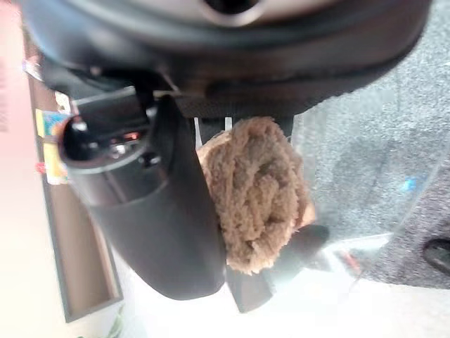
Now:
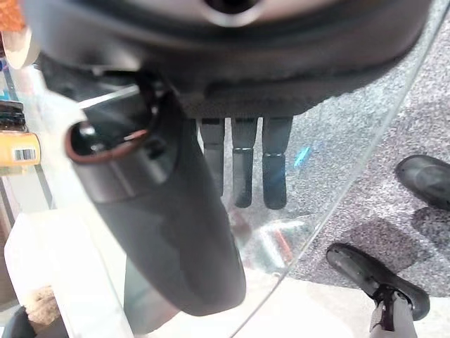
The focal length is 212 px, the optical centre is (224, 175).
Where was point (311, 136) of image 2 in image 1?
[388, 125]
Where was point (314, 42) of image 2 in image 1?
on the gripper
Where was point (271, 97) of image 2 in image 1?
on the gripper
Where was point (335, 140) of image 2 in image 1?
[417, 125]
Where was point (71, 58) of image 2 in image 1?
on the gripper
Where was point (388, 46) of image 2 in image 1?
on the gripper
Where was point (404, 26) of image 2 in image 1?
on the gripper
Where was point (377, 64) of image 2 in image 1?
on the gripper
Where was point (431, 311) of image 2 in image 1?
out of view
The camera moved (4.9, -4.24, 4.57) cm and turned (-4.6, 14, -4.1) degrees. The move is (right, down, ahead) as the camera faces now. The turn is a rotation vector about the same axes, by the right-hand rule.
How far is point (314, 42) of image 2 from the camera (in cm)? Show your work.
In image 1: it moves with the camera, so can't triangulate
Estimated depth ≈ 4.8 cm
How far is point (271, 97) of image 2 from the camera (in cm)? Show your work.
In image 1: it moves with the camera, so can't triangulate
Estimated depth ≈ 6.5 cm
